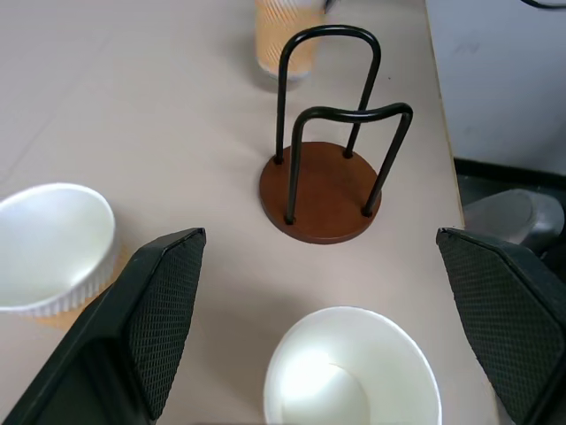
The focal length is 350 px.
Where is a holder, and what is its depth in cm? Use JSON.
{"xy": [334, 212], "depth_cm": 28.2}
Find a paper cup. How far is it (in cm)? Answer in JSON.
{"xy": [345, 367], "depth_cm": 21.6}
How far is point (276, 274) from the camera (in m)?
0.262
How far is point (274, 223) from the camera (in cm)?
28.2
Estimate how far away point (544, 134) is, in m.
0.959
